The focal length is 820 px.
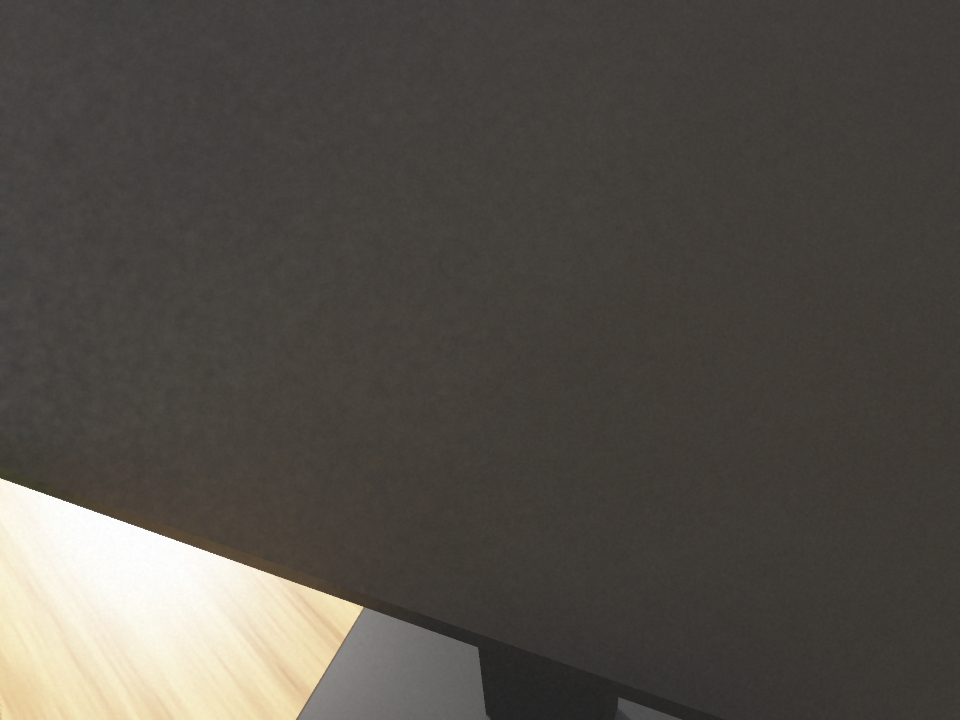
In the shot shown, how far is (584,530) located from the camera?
0.251 m

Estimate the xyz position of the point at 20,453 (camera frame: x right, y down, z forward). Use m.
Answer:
(-0.213, 0.043, 0.382)

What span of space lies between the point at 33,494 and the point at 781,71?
0.517m

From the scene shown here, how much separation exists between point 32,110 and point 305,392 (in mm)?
112

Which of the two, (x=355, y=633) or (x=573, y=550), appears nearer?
(x=573, y=550)

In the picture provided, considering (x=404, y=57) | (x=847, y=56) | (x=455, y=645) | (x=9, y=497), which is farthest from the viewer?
(x=9, y=497)

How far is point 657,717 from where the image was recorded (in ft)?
1.222

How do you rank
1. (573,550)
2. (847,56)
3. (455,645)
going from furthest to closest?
(455,645) > (573,550) > (847,56)

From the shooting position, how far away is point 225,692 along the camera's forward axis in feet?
1.332

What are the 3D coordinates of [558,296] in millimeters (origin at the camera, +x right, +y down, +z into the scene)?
(19, -15, 199)

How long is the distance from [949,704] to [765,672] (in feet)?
0.164

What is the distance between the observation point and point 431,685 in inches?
15.41

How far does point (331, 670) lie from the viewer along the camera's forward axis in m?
0.401

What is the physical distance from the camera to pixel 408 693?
0.389 m

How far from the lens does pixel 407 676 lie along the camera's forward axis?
396mm

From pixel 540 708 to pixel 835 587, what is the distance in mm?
173

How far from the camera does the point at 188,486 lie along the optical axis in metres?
0.336

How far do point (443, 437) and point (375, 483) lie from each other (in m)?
0.043

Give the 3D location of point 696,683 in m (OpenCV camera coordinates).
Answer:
(0.073, 0.109, 0.277)

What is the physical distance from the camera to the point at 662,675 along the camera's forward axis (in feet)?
0.927

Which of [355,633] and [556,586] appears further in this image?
[355,633]

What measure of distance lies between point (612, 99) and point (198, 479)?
23.8cm

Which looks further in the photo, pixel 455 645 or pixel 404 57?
pixel 455 645
